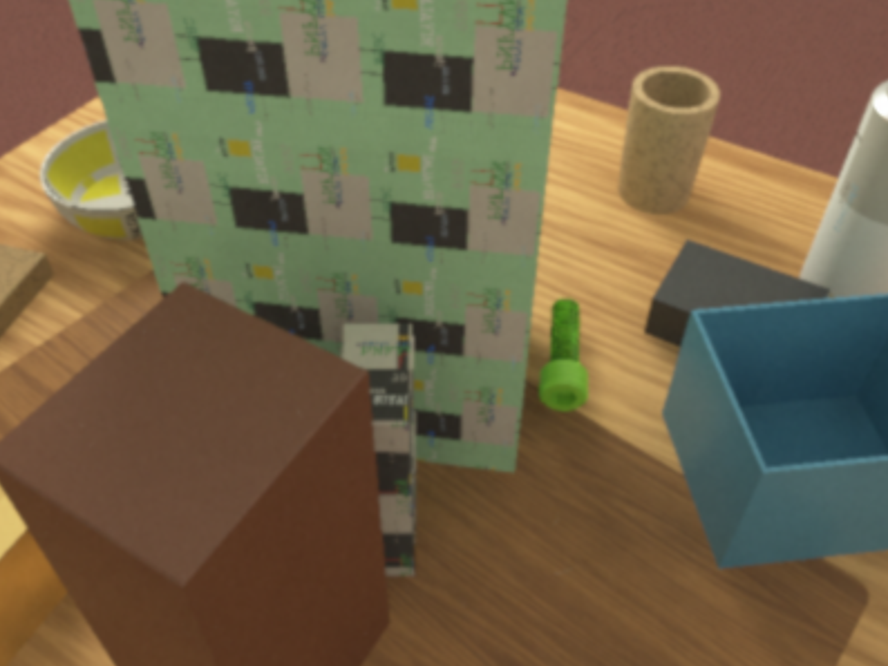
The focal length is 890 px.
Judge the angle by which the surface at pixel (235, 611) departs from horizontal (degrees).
90°

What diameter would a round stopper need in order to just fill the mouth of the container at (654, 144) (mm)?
41 mm

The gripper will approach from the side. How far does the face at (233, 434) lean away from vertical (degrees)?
90°

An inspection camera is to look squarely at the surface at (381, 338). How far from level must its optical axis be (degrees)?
90°

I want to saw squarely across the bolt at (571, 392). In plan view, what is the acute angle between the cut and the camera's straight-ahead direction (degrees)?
84°

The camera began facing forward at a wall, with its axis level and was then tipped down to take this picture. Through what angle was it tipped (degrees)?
48°

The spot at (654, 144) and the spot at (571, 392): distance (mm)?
171 mm

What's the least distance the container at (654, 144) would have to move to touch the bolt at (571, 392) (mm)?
111 mm

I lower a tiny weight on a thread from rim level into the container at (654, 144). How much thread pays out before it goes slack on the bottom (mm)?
72 mm

